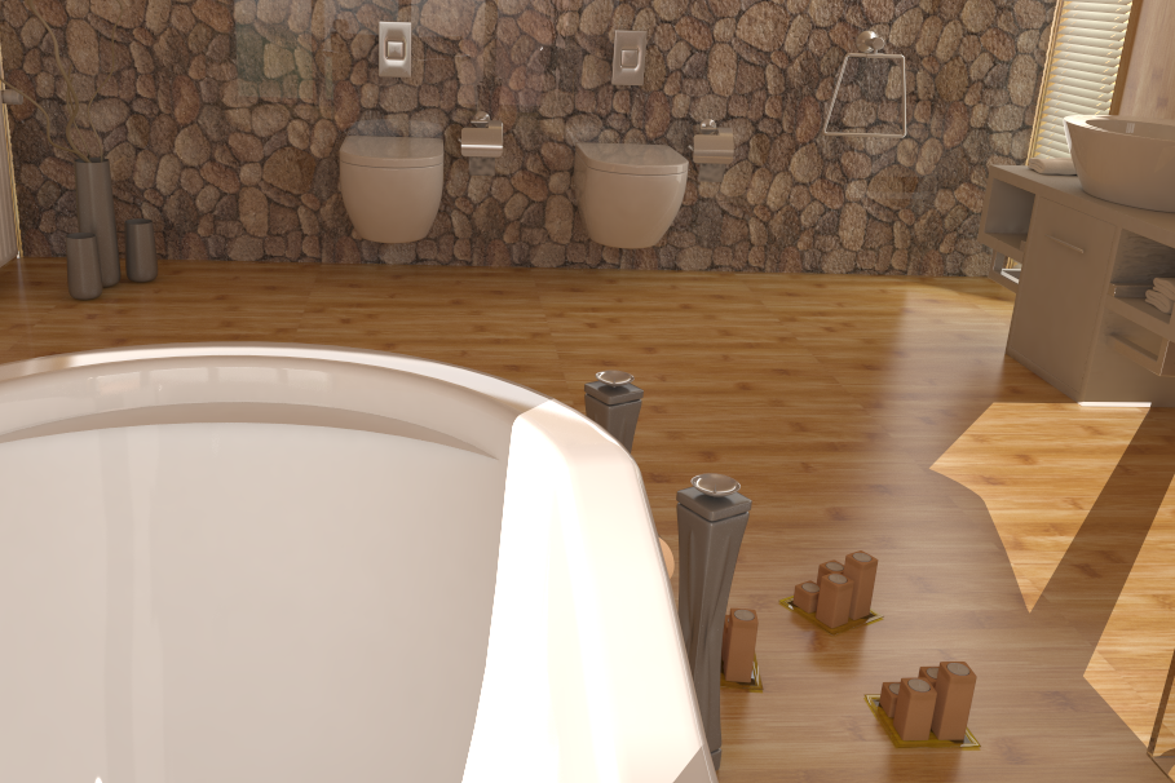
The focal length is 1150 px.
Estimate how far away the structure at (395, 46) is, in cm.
427.3
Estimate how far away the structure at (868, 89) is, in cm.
437.5
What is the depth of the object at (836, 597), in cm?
220.2
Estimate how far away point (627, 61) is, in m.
4.335
